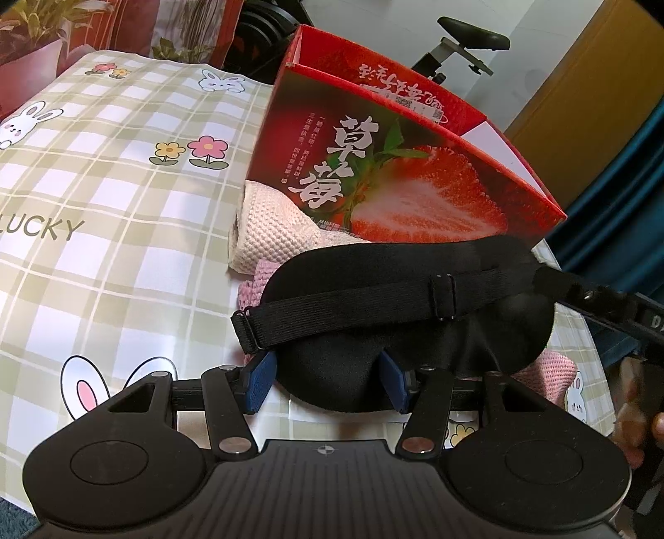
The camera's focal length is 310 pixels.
- black padded eye mask (x, y): (415, 332)
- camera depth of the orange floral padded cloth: no orange floral padded cloth visible
- camera range to the red strawberry box located at (374, 166): 0.216 m
- elastic strap pixel: (353, 305)
- distance from camera to the rolled cream towel: 0.192 m
